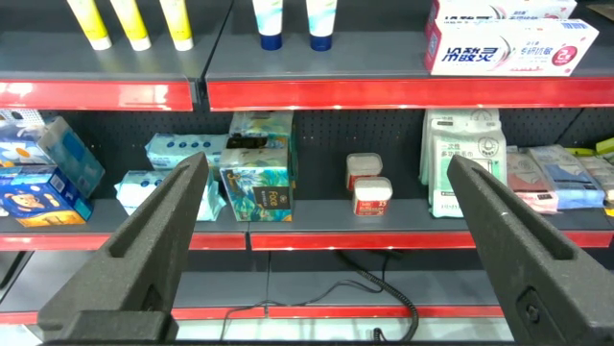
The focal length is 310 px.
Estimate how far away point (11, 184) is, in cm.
63.2
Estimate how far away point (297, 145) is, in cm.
82.8
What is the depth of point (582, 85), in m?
0.43
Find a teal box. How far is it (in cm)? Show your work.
Position in the image: (252, 167)
Edges: (225, 185), (289, 183)
Size in pixels = sqrt((289 - 225)^2 + (185 - 183)^2) = 64 px
Actual size: about 12.8 cm
Depth = focal length * actual size / size in pixels = 310 * 12.8 / 64 = 62.0 cm
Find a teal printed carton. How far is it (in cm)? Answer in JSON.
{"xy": [43, 201], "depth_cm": 66.7}
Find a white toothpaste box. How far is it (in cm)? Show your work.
Position in the image: (516, 48)
Edges: (511, 20), (511, 75)
Size in pixels = 75 - 20 = 55 px
Actual size: about 6.9 cm
Depth = focal length * actual size / size in pixels = 310 * 6.9 / 55 = 38.9 cm
